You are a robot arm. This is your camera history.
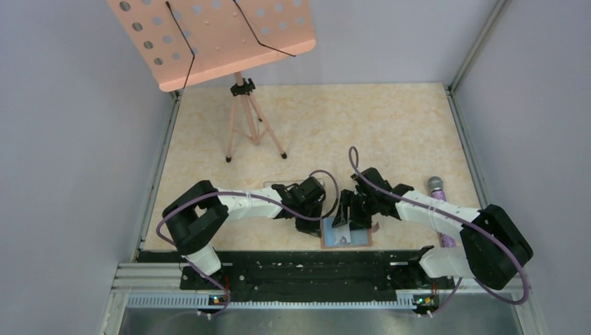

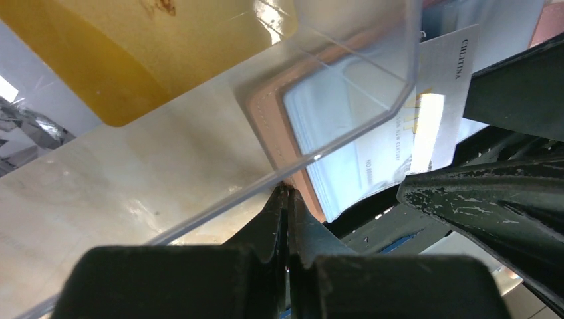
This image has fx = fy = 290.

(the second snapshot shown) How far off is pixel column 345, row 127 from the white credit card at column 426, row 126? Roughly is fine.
5 centimetres

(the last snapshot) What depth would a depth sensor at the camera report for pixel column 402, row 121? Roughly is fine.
14 centimetres

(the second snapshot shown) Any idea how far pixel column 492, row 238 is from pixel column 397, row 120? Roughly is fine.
6 centimetres

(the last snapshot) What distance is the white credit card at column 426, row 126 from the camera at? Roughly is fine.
15 centimetres

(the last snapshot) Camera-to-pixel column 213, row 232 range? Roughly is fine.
15 centimetres

